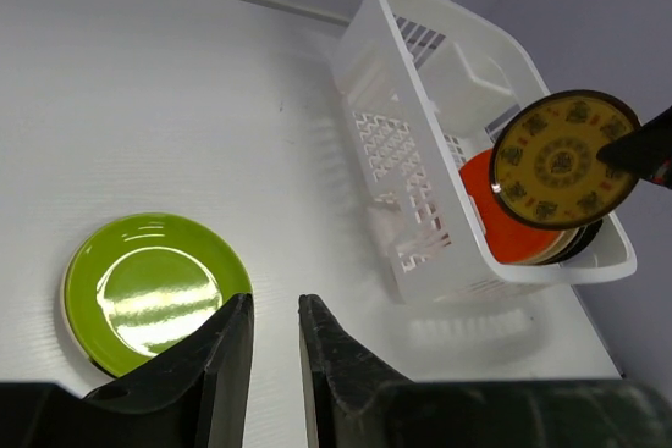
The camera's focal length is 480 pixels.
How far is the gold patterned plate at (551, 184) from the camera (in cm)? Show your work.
Real size ≈ 13.9 cm
Edges: (562, 229), (565, 92)
Apparent size = √((565 − 562)² + (229 − 92)²) = 137 px
Depth = focal length × real size / apparent size = 480 × 13.9 / 137 = 48.7 cm
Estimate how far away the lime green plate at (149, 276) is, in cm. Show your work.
Real size ≈ 14.4 cm
Edges: (72, 332), (213, 233)
Apparent size = √((213 − 72)² + (332 − 233)²) = 172 px
Depth = focal length × real size / apparent size = 480 × 14.4 / 172 = 40.2 cm
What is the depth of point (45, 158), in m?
0.406
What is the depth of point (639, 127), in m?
0.439
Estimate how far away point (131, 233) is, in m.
0.397
